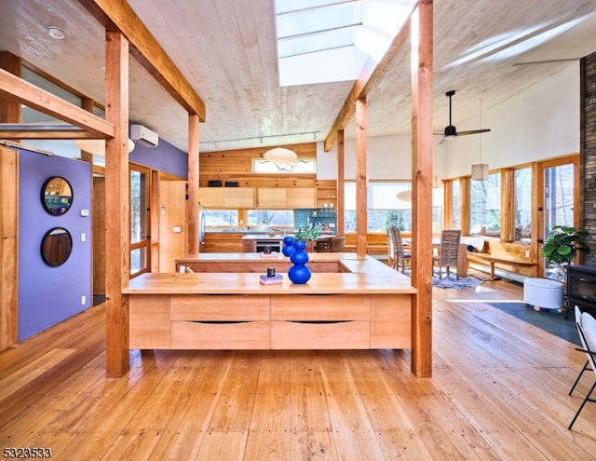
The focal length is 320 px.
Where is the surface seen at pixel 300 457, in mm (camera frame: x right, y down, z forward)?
(12, 1184, 1682)

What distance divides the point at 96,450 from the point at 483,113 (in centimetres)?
814

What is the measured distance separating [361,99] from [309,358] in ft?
11.3

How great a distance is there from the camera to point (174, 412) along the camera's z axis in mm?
2078

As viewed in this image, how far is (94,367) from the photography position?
2695mm

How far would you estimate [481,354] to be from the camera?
9.72 feet

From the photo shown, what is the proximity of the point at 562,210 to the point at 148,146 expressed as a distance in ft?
22.6

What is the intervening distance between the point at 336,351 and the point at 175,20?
3293 millimetres

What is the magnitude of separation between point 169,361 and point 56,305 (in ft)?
6.38

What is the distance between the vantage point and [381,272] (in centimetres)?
331

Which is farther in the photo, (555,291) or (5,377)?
(555,291)

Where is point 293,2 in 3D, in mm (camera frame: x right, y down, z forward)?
(-43, -2353, 3328)

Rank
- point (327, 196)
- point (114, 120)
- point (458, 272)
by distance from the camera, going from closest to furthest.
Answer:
point (114, 120), point (458, 272), point (327, 196)

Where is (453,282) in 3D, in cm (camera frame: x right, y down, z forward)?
(295, 99, 610)

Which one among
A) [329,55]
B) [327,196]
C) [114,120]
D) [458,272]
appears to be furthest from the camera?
[327,196]

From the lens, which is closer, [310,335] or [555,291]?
[310,335]

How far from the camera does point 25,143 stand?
343cm

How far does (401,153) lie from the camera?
8.73 metres

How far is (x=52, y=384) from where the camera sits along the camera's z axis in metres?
2.41

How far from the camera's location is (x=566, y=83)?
15.9 ft

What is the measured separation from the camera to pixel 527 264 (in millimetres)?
5656

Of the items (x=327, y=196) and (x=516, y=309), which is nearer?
(x=516, y=309)

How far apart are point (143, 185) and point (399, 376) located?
558 centimetres
